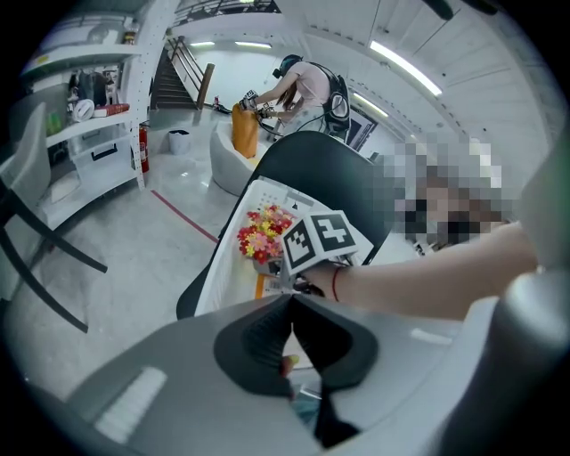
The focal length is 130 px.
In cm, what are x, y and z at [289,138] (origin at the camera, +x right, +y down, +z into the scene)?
(0.1, -24.2, 32.3)

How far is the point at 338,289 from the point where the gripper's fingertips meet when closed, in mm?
75

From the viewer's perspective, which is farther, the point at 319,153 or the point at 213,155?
the point at 213,155

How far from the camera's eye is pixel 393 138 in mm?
3857

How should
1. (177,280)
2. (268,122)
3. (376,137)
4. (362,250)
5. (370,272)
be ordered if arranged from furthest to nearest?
(376,137)
(268,122)
(177,280)
(362,250)
(370,272)

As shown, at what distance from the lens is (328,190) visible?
0.359 metres

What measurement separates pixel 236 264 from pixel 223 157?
3.265 feet

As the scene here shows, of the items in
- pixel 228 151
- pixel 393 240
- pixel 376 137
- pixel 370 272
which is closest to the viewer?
pixel 370 272

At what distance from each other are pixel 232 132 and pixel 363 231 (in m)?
1.404

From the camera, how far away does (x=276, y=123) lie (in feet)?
9.843

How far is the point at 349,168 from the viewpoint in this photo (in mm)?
340

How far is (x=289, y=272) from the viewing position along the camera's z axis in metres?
0.191

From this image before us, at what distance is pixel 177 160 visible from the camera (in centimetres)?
114.9

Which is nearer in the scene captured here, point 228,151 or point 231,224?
point 231,224

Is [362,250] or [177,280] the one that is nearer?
[362,250]

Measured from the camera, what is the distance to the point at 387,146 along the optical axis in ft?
13.416

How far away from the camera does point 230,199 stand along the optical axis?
113.0cm

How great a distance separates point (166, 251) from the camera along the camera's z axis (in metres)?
0.612

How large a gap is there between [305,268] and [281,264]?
0.067 m

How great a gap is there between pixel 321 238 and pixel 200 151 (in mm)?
2053

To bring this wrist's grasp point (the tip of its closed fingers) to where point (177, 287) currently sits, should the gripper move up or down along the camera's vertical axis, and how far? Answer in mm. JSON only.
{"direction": "down", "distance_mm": 247}

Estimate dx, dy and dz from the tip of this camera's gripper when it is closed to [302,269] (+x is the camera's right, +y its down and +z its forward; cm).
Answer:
(0.7, -0.4, 4.8)

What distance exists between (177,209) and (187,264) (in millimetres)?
453

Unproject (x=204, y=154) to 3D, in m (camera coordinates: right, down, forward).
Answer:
(-1.106, -0.958, 1.448)

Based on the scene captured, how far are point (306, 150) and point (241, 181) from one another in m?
0.869

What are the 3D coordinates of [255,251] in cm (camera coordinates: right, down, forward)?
(-6.2, 4.3, 23.7)

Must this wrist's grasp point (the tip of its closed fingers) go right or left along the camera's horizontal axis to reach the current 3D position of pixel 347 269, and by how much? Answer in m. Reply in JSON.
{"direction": "right", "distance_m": 0.067}
